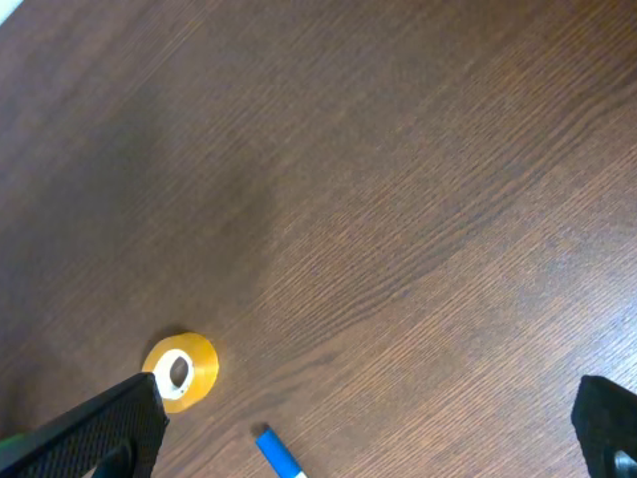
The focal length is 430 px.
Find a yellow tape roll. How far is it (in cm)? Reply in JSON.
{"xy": [187, 345], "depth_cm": 32.0}
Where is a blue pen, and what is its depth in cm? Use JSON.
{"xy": [271, 445], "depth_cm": 31.1}
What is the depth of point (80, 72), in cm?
37.3
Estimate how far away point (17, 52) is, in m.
0.387
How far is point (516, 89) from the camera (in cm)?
30.3
